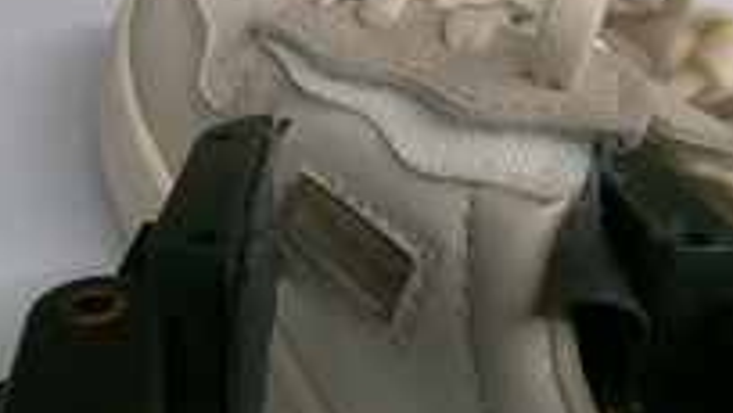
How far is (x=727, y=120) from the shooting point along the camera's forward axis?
13.1cm

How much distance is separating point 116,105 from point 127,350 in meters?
0.08

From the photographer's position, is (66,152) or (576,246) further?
(66,152)

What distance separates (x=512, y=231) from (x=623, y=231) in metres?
0.01

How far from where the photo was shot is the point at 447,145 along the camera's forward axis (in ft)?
0.30

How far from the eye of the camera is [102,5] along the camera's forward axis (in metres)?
0.19

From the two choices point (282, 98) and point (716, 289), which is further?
point (282, 98)

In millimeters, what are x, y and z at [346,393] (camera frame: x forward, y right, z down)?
(96, -2, 22)

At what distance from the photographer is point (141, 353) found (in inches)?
2.47

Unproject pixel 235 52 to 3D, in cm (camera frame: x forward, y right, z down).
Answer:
(12.5, -2.1, -2.5)

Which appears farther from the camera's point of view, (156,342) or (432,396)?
(432,396)

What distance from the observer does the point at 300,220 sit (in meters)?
0.10

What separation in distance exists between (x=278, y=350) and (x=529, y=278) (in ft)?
0.12

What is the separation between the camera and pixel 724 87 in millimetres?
131

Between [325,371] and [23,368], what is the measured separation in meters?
0.04

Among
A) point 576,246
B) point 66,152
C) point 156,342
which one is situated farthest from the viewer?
point 66,152

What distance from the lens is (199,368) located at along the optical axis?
2.95 inches

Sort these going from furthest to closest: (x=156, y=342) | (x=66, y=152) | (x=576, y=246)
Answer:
(x=66, y=152) → (x=576, y=246) → (x=156, y=342)

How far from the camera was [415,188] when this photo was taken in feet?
0.30

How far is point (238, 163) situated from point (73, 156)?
0.08 meters

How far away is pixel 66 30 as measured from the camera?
177 mm

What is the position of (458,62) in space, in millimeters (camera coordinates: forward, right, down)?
(98, 11, -18)

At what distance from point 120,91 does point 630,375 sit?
0.10 m
